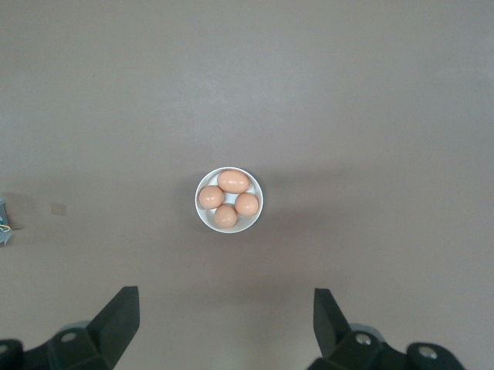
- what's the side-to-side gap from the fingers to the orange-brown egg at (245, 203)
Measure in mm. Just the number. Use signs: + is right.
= 9
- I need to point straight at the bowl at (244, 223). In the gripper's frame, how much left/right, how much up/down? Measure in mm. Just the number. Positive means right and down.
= (6, 51)
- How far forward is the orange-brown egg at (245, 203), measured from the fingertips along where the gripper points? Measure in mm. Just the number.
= 362
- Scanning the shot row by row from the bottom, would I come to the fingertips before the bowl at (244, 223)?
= yes
